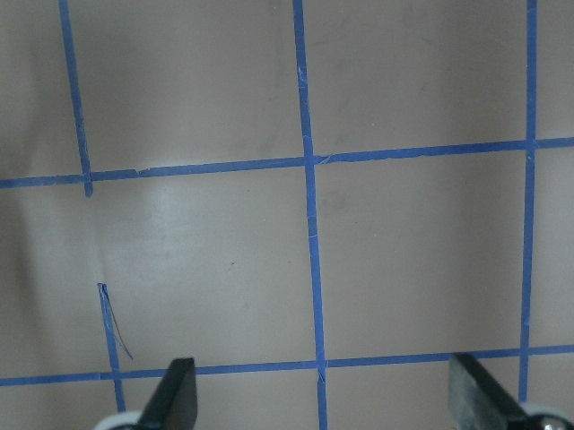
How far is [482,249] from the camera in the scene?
0.468m

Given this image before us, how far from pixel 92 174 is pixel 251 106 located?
19.1 centimetres

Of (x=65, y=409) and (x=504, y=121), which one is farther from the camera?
(x=65, y=409)

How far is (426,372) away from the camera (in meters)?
0.495

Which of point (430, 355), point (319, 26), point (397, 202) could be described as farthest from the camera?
point (430, 355)

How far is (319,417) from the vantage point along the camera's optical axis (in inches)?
20.00

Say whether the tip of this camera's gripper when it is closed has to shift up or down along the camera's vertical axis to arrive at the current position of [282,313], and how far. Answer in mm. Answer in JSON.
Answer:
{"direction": "down", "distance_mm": 58}

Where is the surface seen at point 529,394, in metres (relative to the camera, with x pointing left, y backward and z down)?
(-0.288, -0.497, 0.216)

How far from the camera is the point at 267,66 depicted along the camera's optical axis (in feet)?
1.438

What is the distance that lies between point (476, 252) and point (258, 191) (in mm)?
254

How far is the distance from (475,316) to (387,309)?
0.338 ft

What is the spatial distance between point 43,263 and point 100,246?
7.1 centimetres

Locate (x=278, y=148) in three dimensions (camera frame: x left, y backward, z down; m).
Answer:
(0.011, -0.453, -0.073)

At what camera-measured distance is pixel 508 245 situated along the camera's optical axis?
0.466 metres

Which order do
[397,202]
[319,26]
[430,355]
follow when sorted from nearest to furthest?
[319,26] < [397,202] < [430,355]

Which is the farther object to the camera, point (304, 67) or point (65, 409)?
point (65, 409)

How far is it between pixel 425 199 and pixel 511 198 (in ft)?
0.309

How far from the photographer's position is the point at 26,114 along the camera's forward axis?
452 millimetres

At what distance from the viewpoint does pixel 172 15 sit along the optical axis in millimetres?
431

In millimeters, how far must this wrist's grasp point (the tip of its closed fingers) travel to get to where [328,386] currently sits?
373

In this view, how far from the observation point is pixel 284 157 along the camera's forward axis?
0.454 m

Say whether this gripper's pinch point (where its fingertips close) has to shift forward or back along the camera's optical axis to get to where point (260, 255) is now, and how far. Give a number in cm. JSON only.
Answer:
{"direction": "forward", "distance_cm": 31.4}

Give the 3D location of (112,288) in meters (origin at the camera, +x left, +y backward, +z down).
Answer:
(0.205, -0.484, 0.086)

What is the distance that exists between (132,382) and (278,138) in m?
0.341

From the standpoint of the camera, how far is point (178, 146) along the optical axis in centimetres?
45.4

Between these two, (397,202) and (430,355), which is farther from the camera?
(430,355)

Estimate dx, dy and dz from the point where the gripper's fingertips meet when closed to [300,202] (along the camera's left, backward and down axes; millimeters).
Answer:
(-2, -303, -71)
